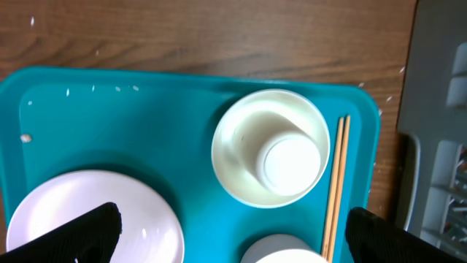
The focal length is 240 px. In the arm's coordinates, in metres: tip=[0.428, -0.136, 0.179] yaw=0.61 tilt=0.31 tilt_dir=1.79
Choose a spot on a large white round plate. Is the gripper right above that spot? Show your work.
Large white round plate: at (70, 194)
Where the gripper would land: (216, 144)
Offset right in the picture: about -0.160 m
Offset up in the picture: about -0.065 m
Picture right, in the arm's axes = (cos(yaw), sin(yaw)) = (cos(0.61), sin(0.61)) = (0.820, 0.573)
Picture up, in the arm's axes = (-sin(yaw), cos(yaw)) = (-0.573, 0.820)
Move = offset right * picture right + offset up * picture up = -0.160 * (0.820, 0.573) + (-0.065) * (-0.573, 0.820) = (-0.094, -0.145) m
Goal = tip + move = (0.428, -0.136) + (-0.094, -0.145) = (0.334, -0.281) m
Length of the move = sqrt((-0.094)^2 + (-0.145)^2) = 0.173 m
Lined up (within 0.02 m)? 0.173 >= 0.02, so no
